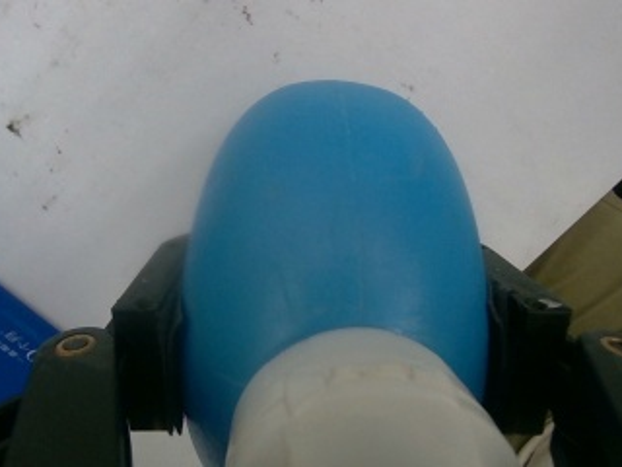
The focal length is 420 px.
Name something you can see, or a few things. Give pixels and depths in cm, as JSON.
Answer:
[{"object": "blue bottle", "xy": [333, 253], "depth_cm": 7.6}]

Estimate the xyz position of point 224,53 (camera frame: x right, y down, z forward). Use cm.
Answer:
(-4.3, -9.0, 20.7)

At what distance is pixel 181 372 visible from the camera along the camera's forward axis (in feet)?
0.265

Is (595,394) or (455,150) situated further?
(455,150)

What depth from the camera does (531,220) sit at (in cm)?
24.4

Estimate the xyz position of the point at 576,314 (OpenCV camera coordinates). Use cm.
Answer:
(23.9, 7.3, 39.9)

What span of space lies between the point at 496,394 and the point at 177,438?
0.758 feet

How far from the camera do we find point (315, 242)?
7.6 cm

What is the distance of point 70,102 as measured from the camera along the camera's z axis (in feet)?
0.669

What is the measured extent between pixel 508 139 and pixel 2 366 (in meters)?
0.277

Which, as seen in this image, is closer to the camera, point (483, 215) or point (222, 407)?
point (222, 407)

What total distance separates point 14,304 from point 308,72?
20.2cm

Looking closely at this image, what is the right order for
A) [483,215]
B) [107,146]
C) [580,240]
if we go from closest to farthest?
[107,146]
[483,215]
[580,240]

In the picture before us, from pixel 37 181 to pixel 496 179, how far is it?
0.246 m

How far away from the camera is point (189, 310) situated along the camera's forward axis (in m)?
0.081

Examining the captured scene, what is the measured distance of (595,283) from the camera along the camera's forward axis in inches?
15.23

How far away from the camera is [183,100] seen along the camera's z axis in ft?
0.688

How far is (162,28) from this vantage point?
0.659 feet
